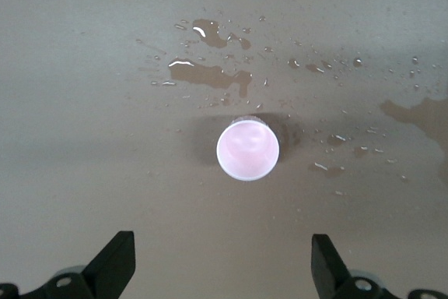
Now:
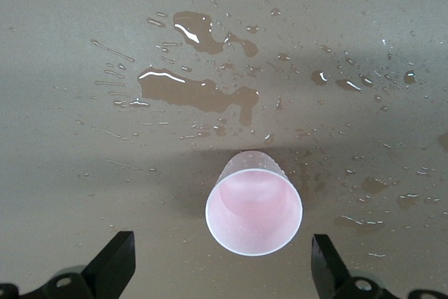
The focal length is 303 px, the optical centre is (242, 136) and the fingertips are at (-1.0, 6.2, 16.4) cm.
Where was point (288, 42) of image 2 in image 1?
[272, 39]
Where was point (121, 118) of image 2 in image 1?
[156, 94]
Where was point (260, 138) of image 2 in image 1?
[254, 106]
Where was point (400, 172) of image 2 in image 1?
[354, 130]
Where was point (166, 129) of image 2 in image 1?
[187, 101]
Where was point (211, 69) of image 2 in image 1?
[218, 59]
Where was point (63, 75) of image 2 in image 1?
[117, 64]
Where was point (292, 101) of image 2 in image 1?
[275, 80]
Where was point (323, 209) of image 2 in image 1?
[300, 158]
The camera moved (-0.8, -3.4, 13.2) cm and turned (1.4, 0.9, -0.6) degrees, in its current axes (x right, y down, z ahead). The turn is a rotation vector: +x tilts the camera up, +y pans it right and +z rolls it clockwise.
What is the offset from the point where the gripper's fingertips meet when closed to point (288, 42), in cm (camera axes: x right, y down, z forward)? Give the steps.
Same point in image 1: (272, 39)
Lens distortion: small
Without the rotation = (272, 39) rotated by (-1.4, -0.9, 0.6) degrees = (268, 48)
Disparity in x = 268 − 288 = -20 px
Pixels from centre = 268 − 242 = 26 px
Depth = (focal length × move right − pixels from centre × move ahead) ÷ disparity = (303 × (-0.8) − 26 × 13.2) ÷ (-20) = (-242.4 − 343.2) ÷ (-20) = -585.6 ÷ (-20) = 29.3 cm
Right of the camera = (x − centre x) × depth ÷ focal length = (288 − 242) × 29.3 ÷ 303 = 4.4 cm
Down from the camera = (y − centre y) × depth ÷ focal length = (42 − 136) × 29.3 ÷ 303 = -9.1 cm
From the fingertips = (right, down, depth) − fingertips = (4.4, -9.1, 29.3) − (-1.0, 6.2, 16.4) = (5.4, -15.3, 12.9) cm
Would the fingertips close on that exact spot? no
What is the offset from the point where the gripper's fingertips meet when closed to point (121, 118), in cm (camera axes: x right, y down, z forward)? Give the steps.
Same point in image 1: (156, 94)
Lens distortion: small
Without the rotation = (156, 94) rotated by (-1.4, -0.9, 0.6) degrees = (152, 100)
Disparity in x = 152 − 121 = 31 px
Pixels from centre = 152 − 242 = -90 px
Depth = (focal length × move right − pixels from centre × move ahead) ÷ disparity = (303 × (-0.8) − (-90) × 13.2) ÷ 31 = (-242.4 − (-1188)) ÷ 31 = 945.6 ÷ 31 = 30.5 cm
Right of the camera = (x − centre x) × depth ÷ focal length = (121 − 242) × 30.5 ÷ 303 = -12.2 cm
Down from the camera = (y − centre y) × depth ÷ focal length = (118 − 136) × 30.5 ÷ 303 = -1.8 cm
From the fingertips = (right, down, depth) − fingertips = (-12.2, -1.8, 30.5) − (-1.0, 6.2, 16.4) = (-11.2, -8.0, 14.1) cm
Would the fingertips close on that exact spot? no
